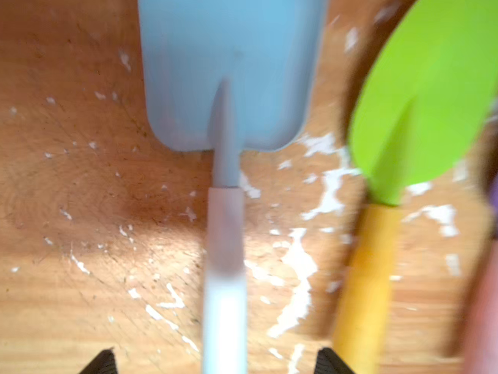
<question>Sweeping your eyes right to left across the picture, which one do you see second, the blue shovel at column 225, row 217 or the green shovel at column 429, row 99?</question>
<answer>the blue shovel</answer>
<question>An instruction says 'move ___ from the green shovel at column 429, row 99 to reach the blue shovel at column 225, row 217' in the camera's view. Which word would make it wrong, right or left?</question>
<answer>right</answer>
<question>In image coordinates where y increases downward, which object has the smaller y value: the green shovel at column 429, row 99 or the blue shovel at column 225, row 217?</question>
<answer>the green shovel</answer>
